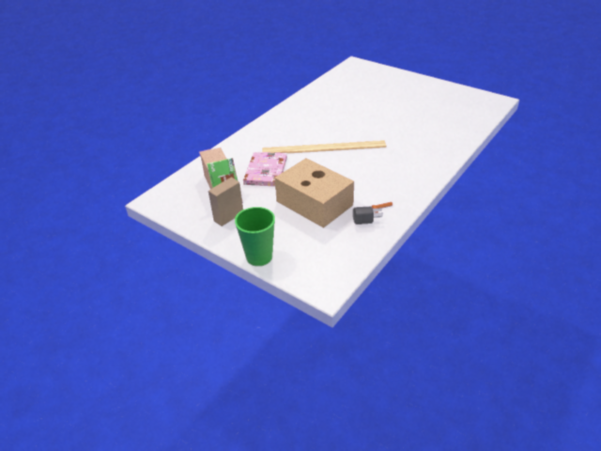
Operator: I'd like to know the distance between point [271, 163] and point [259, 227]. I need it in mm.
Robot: Approx. 248 mm
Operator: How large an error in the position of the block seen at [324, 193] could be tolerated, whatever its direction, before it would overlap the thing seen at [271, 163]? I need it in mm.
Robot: Approx. 30 mm
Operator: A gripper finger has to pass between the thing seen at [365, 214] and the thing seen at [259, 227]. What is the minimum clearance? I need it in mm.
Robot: Approx. 164 mm
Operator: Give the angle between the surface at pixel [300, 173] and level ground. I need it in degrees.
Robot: Approx. 0 deg
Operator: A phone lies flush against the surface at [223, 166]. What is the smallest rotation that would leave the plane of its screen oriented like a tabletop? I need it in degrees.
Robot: Approx. 67 deg
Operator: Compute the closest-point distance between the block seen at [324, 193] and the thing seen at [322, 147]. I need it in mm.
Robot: Approx. 108 mm
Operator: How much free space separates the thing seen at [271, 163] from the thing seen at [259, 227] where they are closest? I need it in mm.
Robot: Approx. 182 mm
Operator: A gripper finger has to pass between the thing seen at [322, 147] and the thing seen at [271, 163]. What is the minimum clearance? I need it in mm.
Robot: Approx. 7 mm
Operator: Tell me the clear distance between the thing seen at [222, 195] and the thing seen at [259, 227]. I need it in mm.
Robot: Approx. 81 mm
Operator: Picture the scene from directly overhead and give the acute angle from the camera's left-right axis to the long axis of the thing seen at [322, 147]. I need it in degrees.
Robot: Approx. 3 deg
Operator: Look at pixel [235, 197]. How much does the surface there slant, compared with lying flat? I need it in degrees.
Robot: Approx. 90 deg
